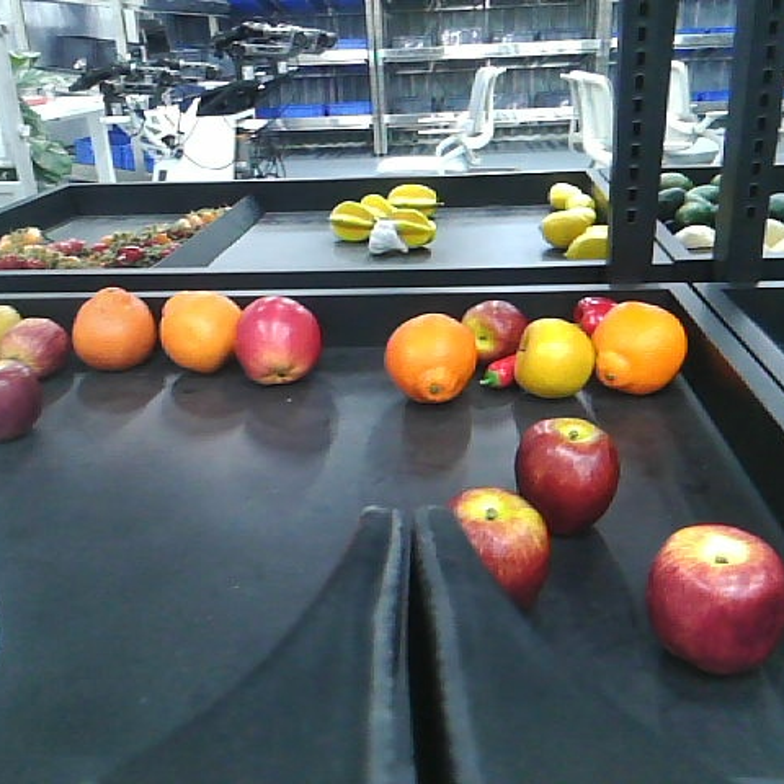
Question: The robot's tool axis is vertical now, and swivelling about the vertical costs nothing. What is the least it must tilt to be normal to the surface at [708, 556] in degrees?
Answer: 9°

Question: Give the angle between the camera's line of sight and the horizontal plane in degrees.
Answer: 24°

